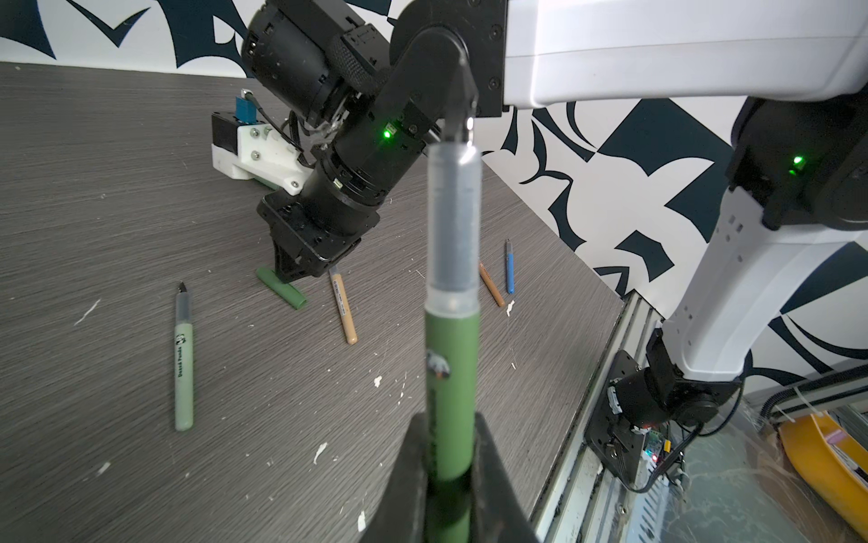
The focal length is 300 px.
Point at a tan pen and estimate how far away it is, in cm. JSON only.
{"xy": [342, 306], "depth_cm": 33.5}
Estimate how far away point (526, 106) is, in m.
0.179
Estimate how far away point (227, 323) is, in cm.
28.3
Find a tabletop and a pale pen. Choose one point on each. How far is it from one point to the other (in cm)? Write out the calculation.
Tabletop: at (94, 188), depth ≈ 30.1 cm
Pale pen: at (184, 358), depth ≈ 24.6 cm
Gap across the image ≈ 19.7 cm
Depth gap = 30.1 - 24.6 = 5.5 cm
Total distance = √(gap across the image² + depth gap²) = √(19.7² + 5.5²) = 20.5 cm
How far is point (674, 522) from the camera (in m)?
0.365
